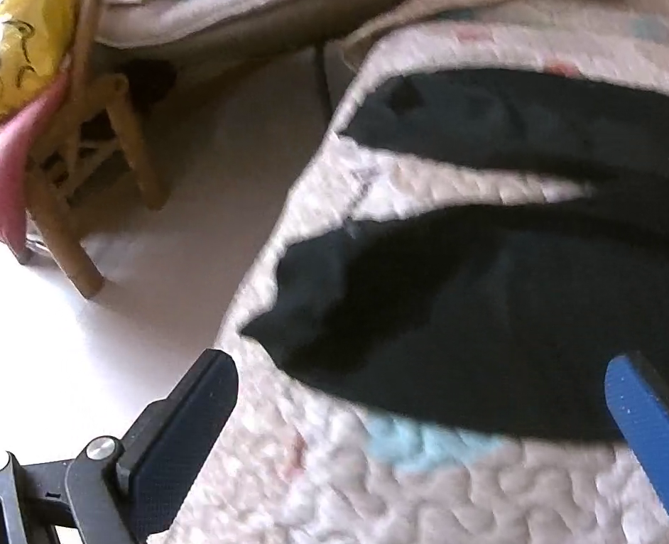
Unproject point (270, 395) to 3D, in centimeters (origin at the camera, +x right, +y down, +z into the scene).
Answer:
(-3.8, 7.0, 24.1)

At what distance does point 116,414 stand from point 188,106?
3.047 feet

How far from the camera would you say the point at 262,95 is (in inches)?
46.15

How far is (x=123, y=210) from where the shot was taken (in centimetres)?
92.1

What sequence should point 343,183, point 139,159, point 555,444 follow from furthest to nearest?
point 139,159
point 343,183
point 555,444

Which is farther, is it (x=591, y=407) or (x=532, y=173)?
(x=532, y=173)

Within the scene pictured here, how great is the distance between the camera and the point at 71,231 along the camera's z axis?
2.280 ft

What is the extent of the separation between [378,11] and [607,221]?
0.482 meters

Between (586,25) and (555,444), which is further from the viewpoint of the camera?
(586,25)

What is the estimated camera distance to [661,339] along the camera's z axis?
0.192 m

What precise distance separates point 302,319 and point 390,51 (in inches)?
15.36

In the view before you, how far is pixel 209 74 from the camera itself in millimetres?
1309

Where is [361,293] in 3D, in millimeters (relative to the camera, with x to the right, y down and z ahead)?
(14, 12, 234)

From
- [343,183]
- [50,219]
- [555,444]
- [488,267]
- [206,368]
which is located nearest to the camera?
[206,368]

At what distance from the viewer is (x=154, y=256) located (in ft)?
2.662

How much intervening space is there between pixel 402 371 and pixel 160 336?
579 mm

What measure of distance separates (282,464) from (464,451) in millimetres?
90

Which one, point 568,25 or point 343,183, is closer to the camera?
point 343,183

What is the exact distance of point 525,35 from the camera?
44.8 centimetres

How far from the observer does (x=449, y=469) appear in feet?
0.599

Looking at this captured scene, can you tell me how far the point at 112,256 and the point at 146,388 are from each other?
336 mm

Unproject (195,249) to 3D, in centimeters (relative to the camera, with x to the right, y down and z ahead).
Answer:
(-26.7, -3.7, 80.7)

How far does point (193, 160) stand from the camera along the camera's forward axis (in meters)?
1.007
